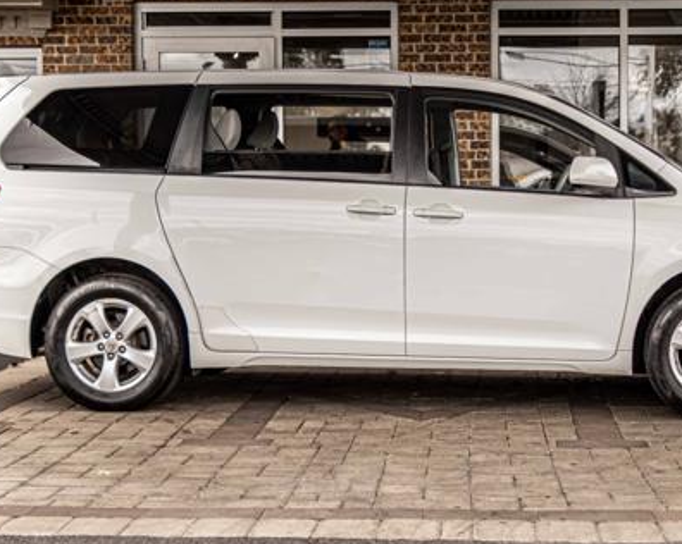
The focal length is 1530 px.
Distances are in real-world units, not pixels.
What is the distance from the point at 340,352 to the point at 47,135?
2173mm

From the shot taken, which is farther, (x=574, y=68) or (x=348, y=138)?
(x=574, y=68)

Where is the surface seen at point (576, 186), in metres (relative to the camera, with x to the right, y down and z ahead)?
(1.35, -0.49, 8.72)

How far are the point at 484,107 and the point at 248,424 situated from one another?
2281mm

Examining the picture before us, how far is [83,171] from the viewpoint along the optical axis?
9028 mm

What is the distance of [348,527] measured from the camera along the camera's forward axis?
20.1 feet

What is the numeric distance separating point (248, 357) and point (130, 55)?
4.87 meters

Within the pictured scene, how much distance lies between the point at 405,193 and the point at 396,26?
4.25 meters

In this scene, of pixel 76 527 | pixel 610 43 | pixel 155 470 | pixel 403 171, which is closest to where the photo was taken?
pixel 76 527

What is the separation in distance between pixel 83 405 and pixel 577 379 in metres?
3.29

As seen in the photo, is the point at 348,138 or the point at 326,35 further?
the point at 326,35

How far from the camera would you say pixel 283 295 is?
8765mm

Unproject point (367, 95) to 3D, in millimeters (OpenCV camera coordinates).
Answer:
(157, -1039, 9020)

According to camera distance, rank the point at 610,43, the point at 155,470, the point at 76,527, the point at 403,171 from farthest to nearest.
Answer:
the point at 610,43 → the point at 403,171 → the point at 155,470 → the point at 76,527

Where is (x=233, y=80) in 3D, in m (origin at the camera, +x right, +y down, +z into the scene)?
(-0.63, -1.13, 9.09)

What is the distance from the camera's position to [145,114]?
908cm

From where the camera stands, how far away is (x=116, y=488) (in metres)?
7.03

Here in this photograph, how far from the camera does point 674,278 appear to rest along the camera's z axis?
8503 millimetres

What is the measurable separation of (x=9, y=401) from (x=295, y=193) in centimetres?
233

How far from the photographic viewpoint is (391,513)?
20.9 ft

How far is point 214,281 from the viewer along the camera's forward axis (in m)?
8.81

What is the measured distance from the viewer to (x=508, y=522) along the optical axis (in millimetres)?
6178

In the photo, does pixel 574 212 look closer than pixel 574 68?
Yes
